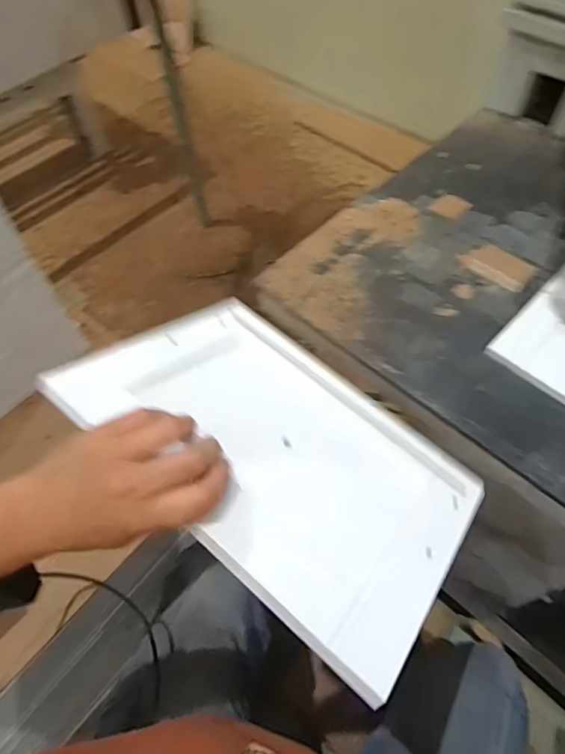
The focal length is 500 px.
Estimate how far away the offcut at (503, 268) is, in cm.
63.3
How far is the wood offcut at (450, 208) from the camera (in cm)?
70.7
